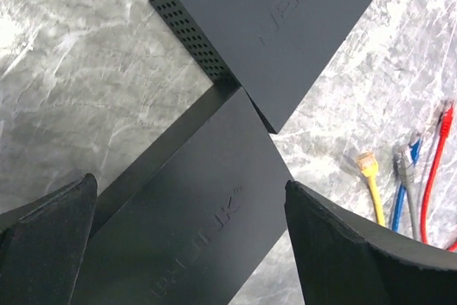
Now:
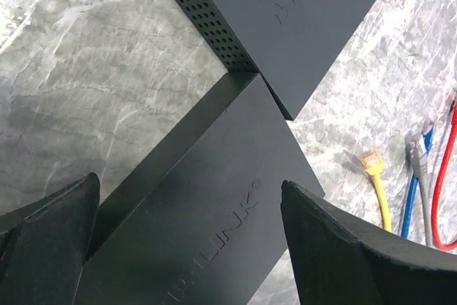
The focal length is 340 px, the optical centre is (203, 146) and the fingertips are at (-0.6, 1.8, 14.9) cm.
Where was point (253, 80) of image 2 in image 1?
[236, 92]
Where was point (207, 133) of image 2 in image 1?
[190, 140]
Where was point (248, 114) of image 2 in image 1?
[233, 128]
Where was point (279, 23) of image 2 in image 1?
[262, 45]
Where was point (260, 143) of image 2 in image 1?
[245, 154]
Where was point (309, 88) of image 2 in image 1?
[293, 103]
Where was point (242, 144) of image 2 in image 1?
[227, 154]
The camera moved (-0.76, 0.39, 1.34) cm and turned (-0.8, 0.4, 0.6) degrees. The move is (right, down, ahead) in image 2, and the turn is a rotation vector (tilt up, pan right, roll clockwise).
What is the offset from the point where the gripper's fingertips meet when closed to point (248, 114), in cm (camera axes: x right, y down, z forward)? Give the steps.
Same point in image 1: (233, 128)
Lens distortion: small
With the camera's turn undone = (233, 128) rotated by (0.8, -0.4, -0.6) degrees = (230, 123)
Shift in x = 230 - 248 = -18 px
Pixels from centre = 230 - 203 = 27 px
Depth = (focal length * move right - pixels from centre * move ahead) / shift = (340 * (-0.76) - 27 * 1.34) / (-18) = (-258.4 - 36.18) / (-18) = -294.58 / (-18) = 16.4 cm
Right of the camera = (x - centre x) * depth / focal length = (248 - 203) * 16.4 / 340 = 2.2 cm
Down from the camera = (y - centre y) * depth / focal length = (114 - 146) * 16.4 / 340 = -1.5 cm
Offset = (right, down, depth) - fingertips = (2.2, -1.5, 16.4) - (-0.6, 1.8, 14.9) = (2.8, -3.3, 1.5) cm
Would the fingertips close on that exact spot? no
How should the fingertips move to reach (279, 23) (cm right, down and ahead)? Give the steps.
Same point in image 1: (262, 45)
Lens distortion: small
With the camera's turn undone = (262, 45) rotated by (0.8, -0.4, -0.6) degrees = (259, 39)
Shift in x = 259 - 279 = -20 px
Pixels from centre = 259 - 203 = 56 px
Depth = (focal length * move right - pixels from centre * move ahead) / shift = (340 * (-0.76) - 56 * 1.34) / (-20) = (-258.4 - 75.04) / (-20) = -333.44 / (-20) = 16.7 cm
Right of the camera = (x - centre x) * depth / focal length = (279 - 203) * 16.7 / 340 = 3.7 cm
Down from the camera = (y - centre y) * depth / focal length = (23 - 146) * 16.7 / 340 = -6.0 cm
Offset = (right, down, depth) - fingertips = (3.7, -6.0, 16.7) - (-0.6, 1.8, 14.9) = (4.3, -7.8, 1.8) cm
Would the fingertips close on that exact spot? no
